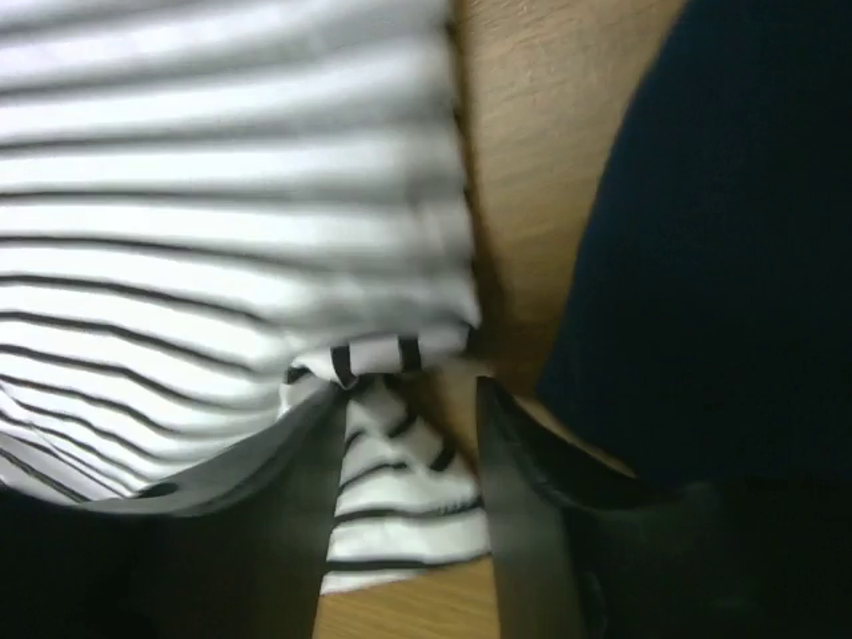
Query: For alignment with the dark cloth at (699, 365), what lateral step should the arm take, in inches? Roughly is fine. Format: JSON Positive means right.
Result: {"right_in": 3}
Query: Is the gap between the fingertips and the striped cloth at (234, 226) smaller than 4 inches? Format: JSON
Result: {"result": true}
